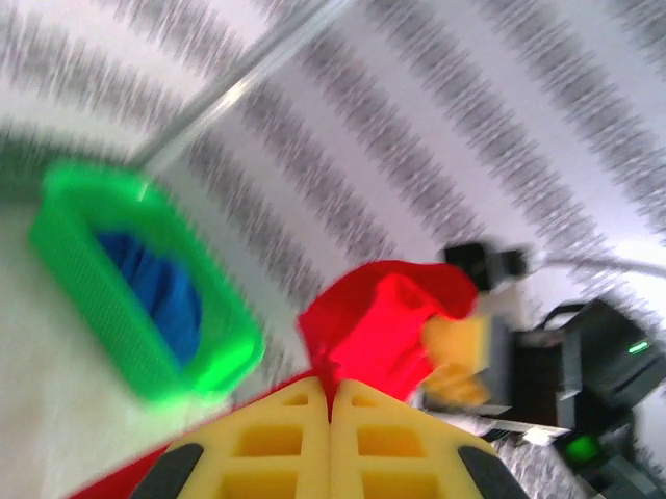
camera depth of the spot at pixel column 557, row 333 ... 26.1 centimeters
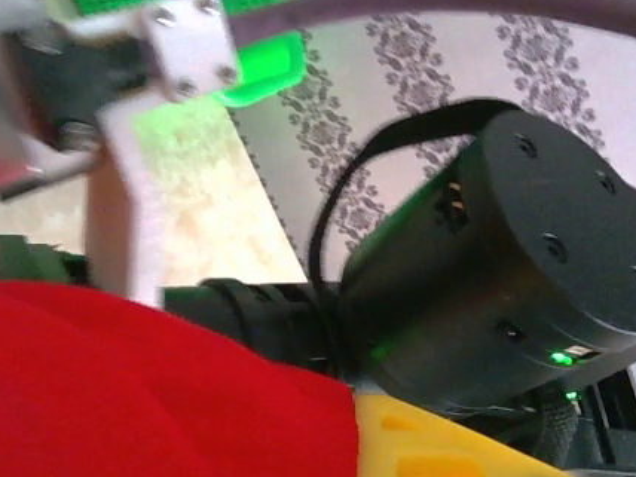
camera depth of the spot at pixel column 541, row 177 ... 12.7 centimeters
